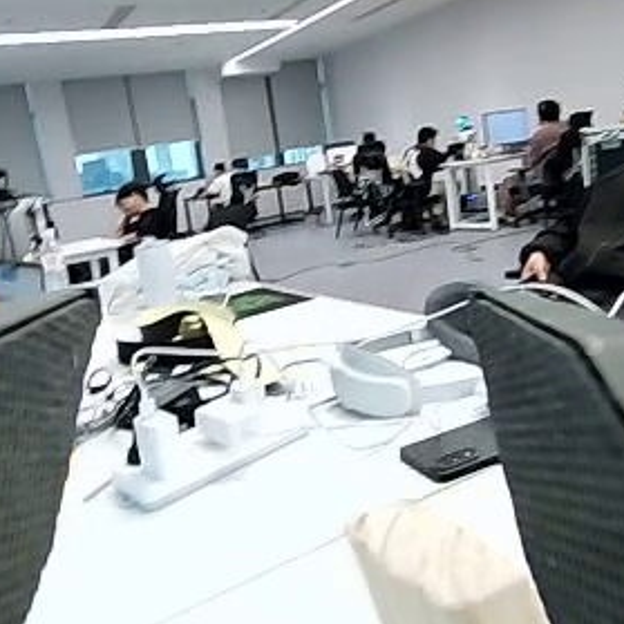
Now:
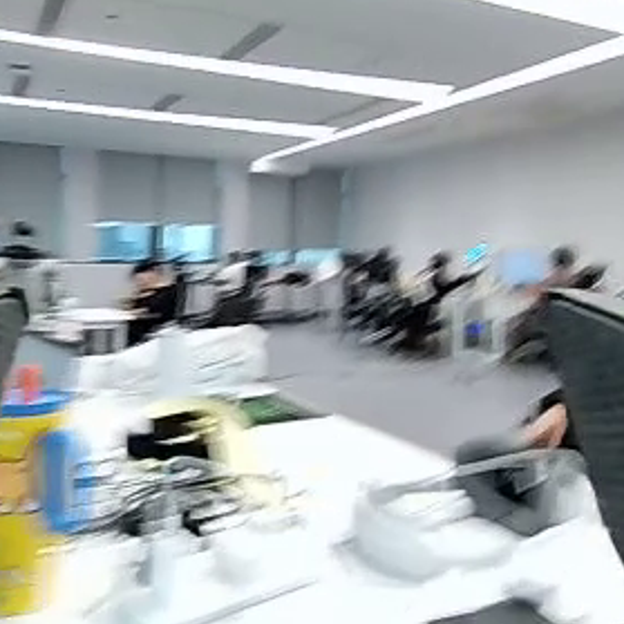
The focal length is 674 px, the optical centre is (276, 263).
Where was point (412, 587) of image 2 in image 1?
[391, 426]
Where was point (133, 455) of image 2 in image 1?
[123, 361]
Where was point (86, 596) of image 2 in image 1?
[89, 483]
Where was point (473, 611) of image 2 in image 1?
[440, 434]
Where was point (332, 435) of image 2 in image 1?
[318, 313]
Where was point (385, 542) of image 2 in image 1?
[362, 391]
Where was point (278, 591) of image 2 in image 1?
[264, 451]
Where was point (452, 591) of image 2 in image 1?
[427, 423]
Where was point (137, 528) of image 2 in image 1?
[133, 422]
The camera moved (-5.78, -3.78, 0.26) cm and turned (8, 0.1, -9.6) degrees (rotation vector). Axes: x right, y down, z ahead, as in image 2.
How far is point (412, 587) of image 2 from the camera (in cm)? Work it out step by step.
Match in image 1: (391, 426)
Lens distortion: small
Without the rotation = (391, 426) rotated by (-8, -0.1, 9.6) degrees = (357, 547)
Disparity in x = 357 - 412 = -55 px
Pixels from centre = 357 - 276 = 81 px
Depth = (focal length * move right - pixels from centre * move ahead) / disparity = (674 * (-5.78) - 81 * 0.26) / (-55) = (-3895.72 - 21.06) / (-55) = -3916.78 / (-55) = 71.2 cm
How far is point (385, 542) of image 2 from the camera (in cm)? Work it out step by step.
Match in image 1: (362, 391)
Lens distortion: small
Without the rotation = (362, 391) rotated by (-8, -0.1, 9.6) degrees = (333, 505)
Disparity in x = 333 - 385 = -52 px
Pixels from centre = 333 - 276 = 57 px
Depth = (focal length * move right - pixels from centre * move ahead) / disparity = (674 * (-5.78) - 57 * 0.26) / (-52) = (-3895.72 - 14.82) / (-52) = -3910.54 / (-52) = 75.2 cm
